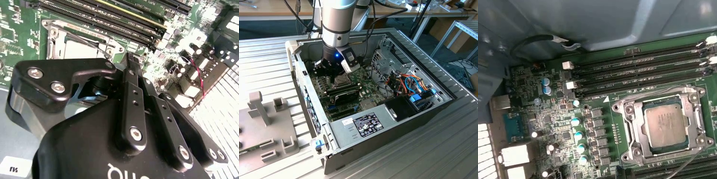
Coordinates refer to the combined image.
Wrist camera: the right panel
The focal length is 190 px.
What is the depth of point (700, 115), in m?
0.204
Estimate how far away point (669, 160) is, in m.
0.209
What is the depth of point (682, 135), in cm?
20.2
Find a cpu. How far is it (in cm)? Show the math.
Pixel: (666, 126)
Opposite edges: (660, 105), (668, 145)
Apparent size = √((668 - 660)² + (145 - 105)²) = 41 px
True size ≈ 4.3 cm
Distance from the camera = focal length × true size / apparent size = 190 × 4.3 / 41 = 19.9 cm
